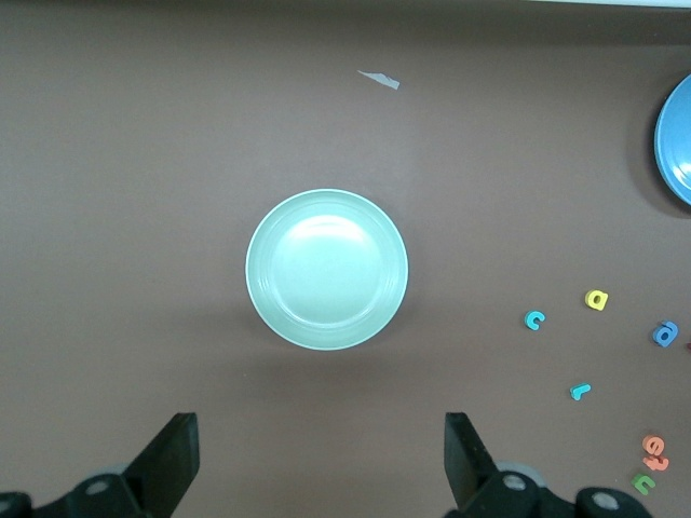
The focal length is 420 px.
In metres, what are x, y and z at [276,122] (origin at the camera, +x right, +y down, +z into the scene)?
(-0.090, -0.176, 0.521)

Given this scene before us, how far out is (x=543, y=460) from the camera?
568 millimetres

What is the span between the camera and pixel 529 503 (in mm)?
97

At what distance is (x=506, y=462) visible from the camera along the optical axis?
0.564m

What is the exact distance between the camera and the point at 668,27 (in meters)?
0.542

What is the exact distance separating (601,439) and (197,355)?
55.8 cm

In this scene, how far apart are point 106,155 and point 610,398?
73.3 cm

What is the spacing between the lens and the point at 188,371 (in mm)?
533

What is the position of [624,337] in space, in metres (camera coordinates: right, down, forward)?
(0.375, 0.100, 0.565)

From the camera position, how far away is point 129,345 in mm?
527

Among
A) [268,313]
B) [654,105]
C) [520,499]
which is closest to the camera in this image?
[520,499]

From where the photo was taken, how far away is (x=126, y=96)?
509mm

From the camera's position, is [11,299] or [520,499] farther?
[11,299]

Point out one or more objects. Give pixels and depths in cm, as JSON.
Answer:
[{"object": "green plate", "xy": [327, 270], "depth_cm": 52.8}]

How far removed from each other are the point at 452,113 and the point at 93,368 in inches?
22.06

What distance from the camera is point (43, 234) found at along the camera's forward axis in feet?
1.682

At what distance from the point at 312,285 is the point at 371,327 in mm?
91

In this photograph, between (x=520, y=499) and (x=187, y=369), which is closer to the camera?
(x=520, y=499)
